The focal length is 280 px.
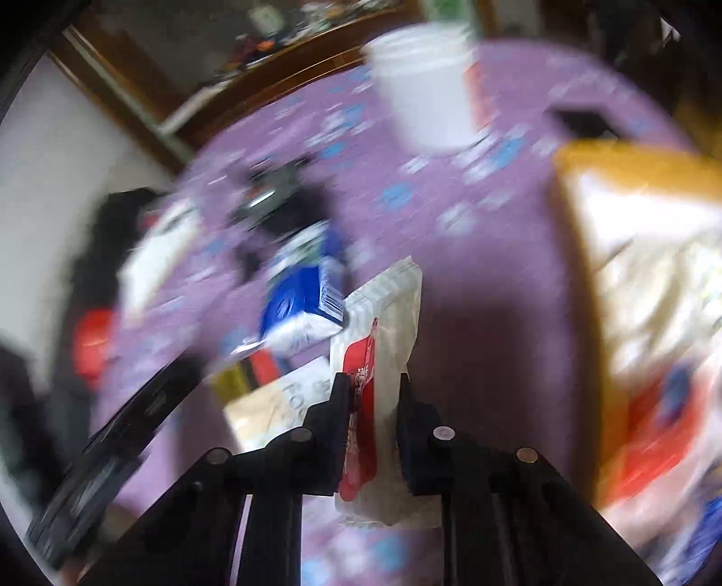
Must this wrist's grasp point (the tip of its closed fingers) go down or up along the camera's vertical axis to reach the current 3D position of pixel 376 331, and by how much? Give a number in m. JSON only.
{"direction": "up", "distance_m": 0.027}

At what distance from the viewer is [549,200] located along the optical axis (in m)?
0.149

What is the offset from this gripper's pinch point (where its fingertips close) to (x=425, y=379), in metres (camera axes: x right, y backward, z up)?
(0.028, -0.008, 0.001)

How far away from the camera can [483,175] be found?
17.9 cm

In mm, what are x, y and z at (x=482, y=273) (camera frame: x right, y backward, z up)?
(65, -148, 21)

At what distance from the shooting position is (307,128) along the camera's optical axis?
0.314 m

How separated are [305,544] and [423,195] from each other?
0.247m

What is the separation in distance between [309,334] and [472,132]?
20.0cm

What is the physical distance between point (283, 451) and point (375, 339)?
63 mm

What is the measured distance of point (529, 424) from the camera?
10.8 centimetres

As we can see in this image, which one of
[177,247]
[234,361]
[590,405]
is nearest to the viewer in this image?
[590,405]

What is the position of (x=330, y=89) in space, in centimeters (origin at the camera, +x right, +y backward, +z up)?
(-6.3, -35.2, 36.9)

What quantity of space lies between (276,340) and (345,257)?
0.076 meters

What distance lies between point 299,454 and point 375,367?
5.1cm

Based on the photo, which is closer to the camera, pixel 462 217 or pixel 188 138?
pixel 462 217

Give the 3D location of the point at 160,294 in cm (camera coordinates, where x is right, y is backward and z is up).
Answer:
(-28.3, -30.0, 2.2)

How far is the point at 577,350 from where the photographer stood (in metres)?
0.111

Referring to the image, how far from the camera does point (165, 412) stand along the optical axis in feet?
0.342

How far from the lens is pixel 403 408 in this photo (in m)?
0.093

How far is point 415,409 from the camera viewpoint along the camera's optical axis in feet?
0.303

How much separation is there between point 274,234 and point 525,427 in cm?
19.2

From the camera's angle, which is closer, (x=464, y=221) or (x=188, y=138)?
(x=464, y=221)

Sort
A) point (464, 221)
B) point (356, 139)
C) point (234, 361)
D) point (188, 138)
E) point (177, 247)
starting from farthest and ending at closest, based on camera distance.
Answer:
1. point (188, 138)
2. point (177, 247)
3. point (356, 139)
4. point (234, 361)
5. point (464, 221)

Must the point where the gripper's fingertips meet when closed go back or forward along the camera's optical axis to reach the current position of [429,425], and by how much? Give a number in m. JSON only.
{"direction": "back", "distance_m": 0.044}

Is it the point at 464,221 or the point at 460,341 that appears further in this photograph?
the point at 464,221

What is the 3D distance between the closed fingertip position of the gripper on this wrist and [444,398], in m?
0.038

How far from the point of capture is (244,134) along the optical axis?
1.380 feet
